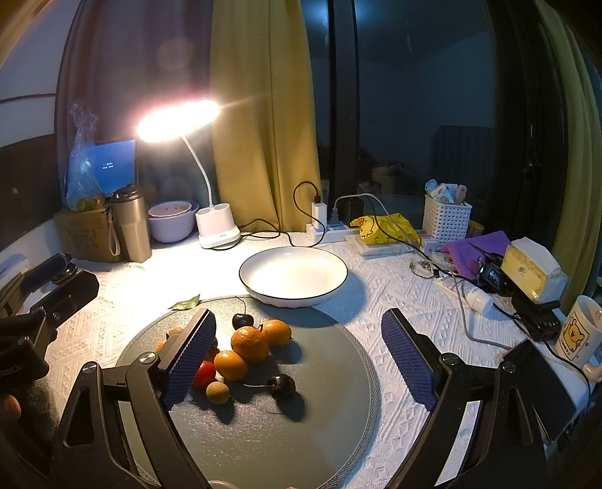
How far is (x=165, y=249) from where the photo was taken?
503mm

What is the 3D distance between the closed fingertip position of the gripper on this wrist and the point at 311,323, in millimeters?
187

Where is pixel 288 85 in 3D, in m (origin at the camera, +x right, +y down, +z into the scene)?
(-0.021, -0.352, 0.419)

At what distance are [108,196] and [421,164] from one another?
906mm

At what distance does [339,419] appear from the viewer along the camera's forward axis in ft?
0.569

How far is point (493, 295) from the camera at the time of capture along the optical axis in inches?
12.05

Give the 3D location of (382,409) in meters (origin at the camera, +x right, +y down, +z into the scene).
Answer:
(0.085, 0.165, 0.180)

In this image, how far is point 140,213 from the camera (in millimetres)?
408

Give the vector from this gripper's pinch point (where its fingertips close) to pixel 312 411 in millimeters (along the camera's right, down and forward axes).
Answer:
(12, 124, 55)

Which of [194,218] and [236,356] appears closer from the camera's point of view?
[236,356]

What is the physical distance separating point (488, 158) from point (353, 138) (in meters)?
0.600

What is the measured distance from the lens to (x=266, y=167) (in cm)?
53.3

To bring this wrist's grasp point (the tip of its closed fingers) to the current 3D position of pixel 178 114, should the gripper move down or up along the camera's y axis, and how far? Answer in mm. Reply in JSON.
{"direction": "up", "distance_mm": 278}

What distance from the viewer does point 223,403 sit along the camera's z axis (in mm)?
187

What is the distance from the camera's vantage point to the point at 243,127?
0.463 meters

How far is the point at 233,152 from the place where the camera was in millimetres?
503

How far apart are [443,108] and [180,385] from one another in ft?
2.769

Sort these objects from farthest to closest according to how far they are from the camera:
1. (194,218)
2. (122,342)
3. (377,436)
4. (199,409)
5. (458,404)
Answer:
(194,218), (122,342), (199,409), (377,436), (458,404)

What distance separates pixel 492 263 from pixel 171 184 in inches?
32.22

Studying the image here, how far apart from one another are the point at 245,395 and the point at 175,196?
0.592 m

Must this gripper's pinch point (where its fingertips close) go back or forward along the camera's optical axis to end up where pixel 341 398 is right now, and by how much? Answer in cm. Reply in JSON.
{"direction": "forward", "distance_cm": 6.7}

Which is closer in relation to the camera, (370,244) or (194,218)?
(370,244)

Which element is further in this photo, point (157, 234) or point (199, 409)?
point (157, 234)

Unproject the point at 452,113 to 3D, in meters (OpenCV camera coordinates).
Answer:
(0.503, -0.433, 0.541)

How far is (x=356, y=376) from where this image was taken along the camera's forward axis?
0.722 feet

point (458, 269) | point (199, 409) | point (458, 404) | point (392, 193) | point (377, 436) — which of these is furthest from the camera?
point (392, 193)

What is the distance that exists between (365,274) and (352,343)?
17.1 cm
